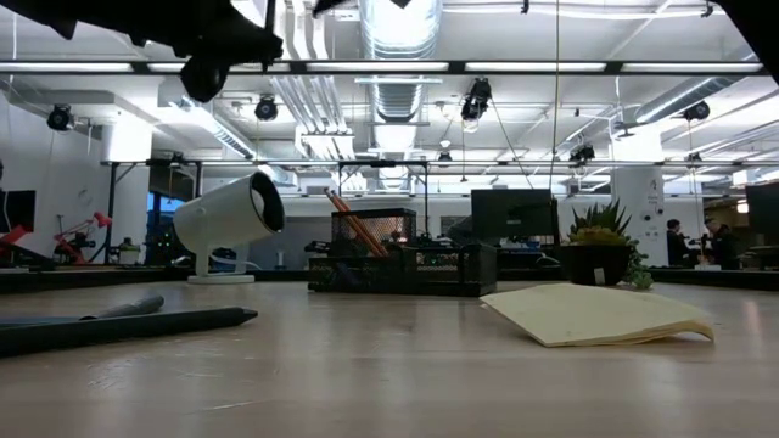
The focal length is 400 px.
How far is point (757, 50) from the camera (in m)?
0.38
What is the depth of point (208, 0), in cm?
37.6
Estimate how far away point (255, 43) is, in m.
0.41
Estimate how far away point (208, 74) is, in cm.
47.1
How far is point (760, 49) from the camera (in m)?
0.38
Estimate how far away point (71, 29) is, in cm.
39.9
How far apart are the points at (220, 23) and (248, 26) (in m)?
0.03
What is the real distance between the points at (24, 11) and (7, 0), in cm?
1.6
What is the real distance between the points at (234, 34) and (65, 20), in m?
0.16
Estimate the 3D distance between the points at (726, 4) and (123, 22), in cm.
58.1
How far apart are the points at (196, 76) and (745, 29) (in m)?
0.56
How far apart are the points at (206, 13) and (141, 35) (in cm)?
8.4
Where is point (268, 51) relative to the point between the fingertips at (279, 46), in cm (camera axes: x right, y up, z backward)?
-1.1, -0.7, 0.3
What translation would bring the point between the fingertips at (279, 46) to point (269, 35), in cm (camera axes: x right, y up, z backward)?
-0.7, 0.7, 1.0
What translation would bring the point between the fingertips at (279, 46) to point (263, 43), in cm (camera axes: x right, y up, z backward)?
-1.2, -0.3, 1.5
